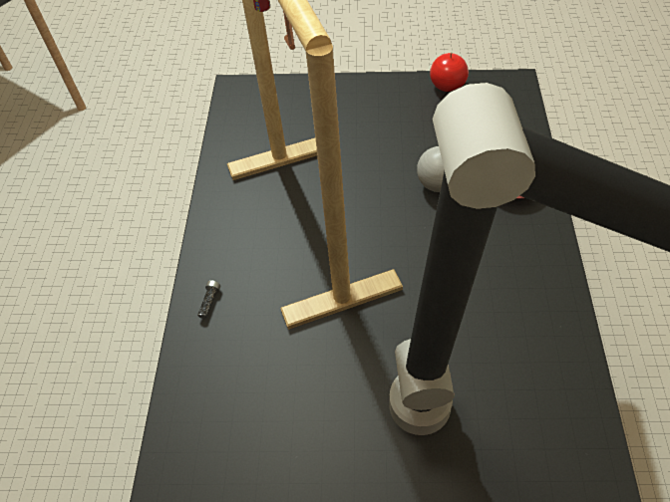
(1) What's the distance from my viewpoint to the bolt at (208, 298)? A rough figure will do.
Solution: roughly 855 mm
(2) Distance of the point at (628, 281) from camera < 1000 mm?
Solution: nope
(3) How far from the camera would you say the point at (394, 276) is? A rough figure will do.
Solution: roughly 861 mm
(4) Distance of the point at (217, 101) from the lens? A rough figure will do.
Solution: roughly 1104 mm
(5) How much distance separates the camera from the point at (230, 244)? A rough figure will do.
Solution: roughly 923 mm
